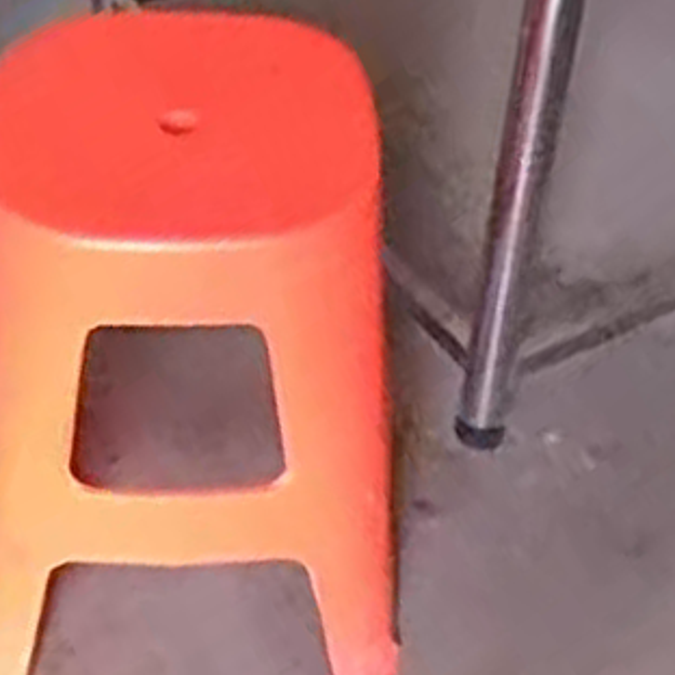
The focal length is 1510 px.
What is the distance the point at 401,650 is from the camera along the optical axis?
127.2cm

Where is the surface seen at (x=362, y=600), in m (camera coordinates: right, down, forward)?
(0.020, 0.212, 1.226)

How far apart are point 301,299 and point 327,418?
11.2 centimetres

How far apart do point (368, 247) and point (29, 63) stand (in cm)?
27.5

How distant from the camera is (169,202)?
998 mm

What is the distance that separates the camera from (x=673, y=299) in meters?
1.56

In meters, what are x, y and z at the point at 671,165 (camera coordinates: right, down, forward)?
(0.405, -0.209, 1.837)

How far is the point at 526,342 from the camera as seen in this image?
144.8cm

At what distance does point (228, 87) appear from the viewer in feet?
3.52

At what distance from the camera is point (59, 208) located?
0.97 metres

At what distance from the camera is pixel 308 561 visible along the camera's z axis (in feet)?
3.84

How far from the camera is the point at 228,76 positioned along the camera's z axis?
1.08m

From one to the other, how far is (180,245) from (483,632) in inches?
20.08

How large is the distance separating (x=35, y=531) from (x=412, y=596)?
377 millimetres

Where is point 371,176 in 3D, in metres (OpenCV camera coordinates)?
(0.023, -0.110, 1.033)

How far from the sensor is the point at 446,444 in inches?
60.97
